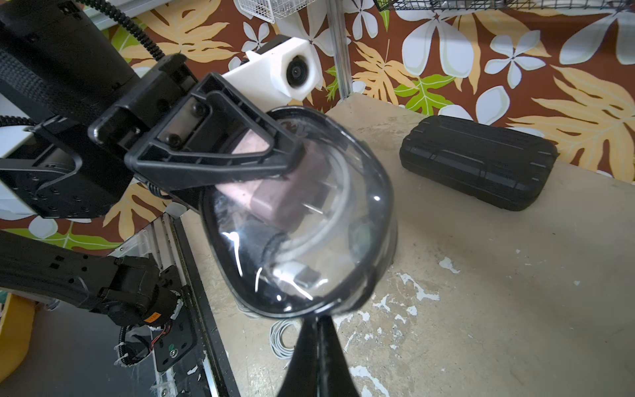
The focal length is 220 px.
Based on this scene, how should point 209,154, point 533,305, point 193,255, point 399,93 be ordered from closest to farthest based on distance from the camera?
1. point 209,154
2. point 533,305
3. point 193,255
4. point 399,93

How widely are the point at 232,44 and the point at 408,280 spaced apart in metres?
0.647

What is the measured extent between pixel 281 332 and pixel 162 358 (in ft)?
0.734

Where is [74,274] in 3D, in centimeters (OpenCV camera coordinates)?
(-34.3, 10.2, 31.5)

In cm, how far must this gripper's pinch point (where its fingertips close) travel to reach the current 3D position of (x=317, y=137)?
7.8

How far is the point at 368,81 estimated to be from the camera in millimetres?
758

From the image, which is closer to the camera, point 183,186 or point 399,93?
point 183,186

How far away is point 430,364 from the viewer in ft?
1.012

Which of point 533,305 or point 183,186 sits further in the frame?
point 533,305

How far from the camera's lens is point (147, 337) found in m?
0.431

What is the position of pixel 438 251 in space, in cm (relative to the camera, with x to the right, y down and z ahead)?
(21.9, 9.0, 39.7)

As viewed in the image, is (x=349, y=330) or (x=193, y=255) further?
(x=193, y=255)

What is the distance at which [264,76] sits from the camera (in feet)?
0.548

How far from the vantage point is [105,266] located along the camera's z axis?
0.353 m

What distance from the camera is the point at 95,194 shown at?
0.180 meters

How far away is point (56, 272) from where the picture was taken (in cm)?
30.0

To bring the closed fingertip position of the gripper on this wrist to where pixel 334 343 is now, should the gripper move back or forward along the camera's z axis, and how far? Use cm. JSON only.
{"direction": "back", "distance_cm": 2.2}

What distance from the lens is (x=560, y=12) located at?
0.354m

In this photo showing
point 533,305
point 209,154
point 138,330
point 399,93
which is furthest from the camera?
point 399,93

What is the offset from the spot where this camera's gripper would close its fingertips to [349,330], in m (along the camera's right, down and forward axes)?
(0.053, 0.149, 0.264)

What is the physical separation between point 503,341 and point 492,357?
1.04 inches

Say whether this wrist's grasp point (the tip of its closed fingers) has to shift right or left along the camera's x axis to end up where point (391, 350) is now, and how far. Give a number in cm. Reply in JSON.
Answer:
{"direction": "right", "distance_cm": 11.1}

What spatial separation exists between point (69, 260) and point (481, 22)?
801mm

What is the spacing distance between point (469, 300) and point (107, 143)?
0.445 meters

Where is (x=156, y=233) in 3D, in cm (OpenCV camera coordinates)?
(-44.2, 9.3, 61.6)

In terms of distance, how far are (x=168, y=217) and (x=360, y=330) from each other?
0.595 m

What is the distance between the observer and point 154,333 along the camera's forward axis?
428mm
